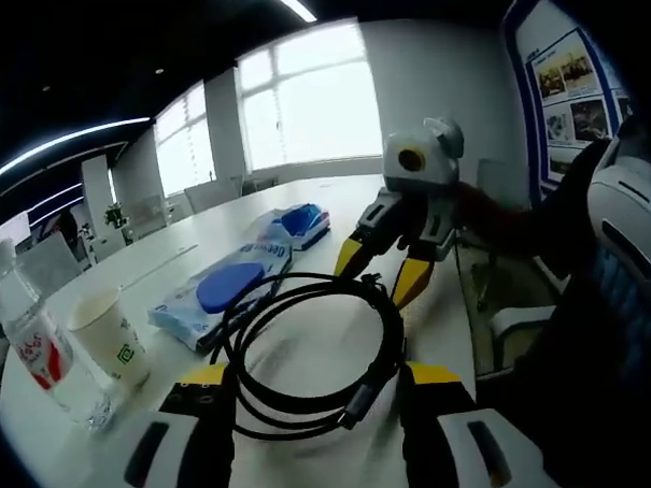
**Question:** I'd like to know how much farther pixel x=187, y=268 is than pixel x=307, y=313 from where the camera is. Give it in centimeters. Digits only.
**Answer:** 16.1

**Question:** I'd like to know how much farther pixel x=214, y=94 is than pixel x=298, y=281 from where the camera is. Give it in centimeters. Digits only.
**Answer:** 229.6

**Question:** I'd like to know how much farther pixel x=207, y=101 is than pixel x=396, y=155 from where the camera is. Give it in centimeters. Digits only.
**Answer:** 248.3

